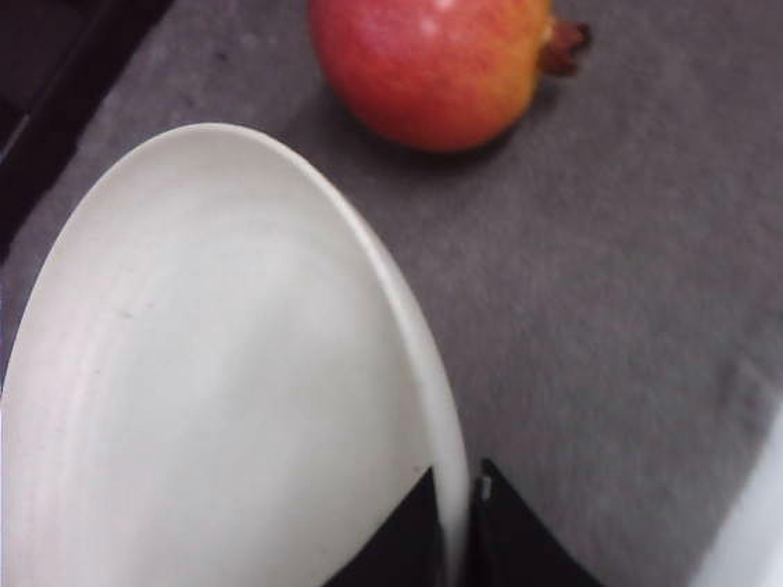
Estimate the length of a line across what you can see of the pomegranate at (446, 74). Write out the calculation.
True size ≈ 7.9 cm
Edges: (325, 74), (571, 74)
Apparent size = 571 - 325 = 246 px
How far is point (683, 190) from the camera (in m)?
0.214
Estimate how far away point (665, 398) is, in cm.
19.8
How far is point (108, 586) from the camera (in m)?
0.203
